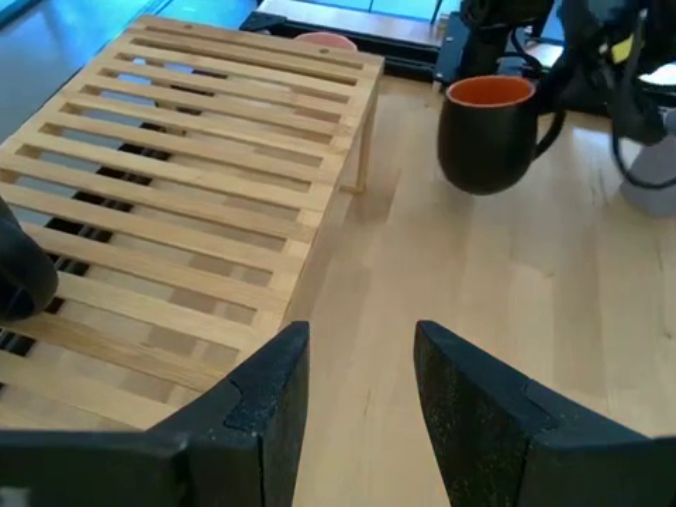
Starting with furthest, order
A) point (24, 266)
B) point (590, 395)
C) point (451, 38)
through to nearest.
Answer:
point (451, 38) > point (590, 395) > point (24, 266)

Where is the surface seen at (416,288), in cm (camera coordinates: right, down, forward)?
(8.1, 3.6, 48.0)

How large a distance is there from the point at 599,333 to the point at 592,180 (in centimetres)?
22.7

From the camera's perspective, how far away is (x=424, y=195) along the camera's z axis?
1.845ft

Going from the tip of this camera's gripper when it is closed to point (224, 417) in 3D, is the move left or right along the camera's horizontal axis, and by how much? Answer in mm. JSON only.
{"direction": "left", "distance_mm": 20}

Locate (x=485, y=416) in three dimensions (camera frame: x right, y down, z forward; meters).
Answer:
(0.023, 0.025, 0.071)

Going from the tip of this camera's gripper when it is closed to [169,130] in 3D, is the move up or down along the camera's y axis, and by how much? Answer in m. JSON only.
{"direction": "up", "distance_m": 0.123}

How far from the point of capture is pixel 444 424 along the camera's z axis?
88mm

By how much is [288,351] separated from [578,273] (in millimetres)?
493

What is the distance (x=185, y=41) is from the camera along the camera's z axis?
1.431 feet

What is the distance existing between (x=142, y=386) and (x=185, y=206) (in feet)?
0.402

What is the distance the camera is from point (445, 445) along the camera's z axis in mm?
88

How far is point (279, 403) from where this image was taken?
66mm

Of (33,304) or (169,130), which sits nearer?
(33,304)

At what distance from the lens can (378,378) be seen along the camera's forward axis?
1.371 ft

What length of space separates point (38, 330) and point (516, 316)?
41.0 centimetres

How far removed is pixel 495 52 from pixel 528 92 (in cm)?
22.0

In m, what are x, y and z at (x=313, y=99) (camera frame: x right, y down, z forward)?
(-0.022, -0.132, 0.390)

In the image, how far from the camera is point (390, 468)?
0.371 m

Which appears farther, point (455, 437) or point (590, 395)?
point (590, 395)

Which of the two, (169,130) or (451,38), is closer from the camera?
(169,130)

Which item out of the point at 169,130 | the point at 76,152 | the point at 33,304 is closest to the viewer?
the point at 33,304

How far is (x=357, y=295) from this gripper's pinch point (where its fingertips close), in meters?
0.362

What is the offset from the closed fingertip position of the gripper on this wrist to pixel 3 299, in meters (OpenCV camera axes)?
(-0.172, 0.002, 0.108)

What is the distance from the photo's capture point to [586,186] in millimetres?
586

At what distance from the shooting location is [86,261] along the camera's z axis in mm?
274

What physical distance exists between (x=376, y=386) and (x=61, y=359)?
0.259m
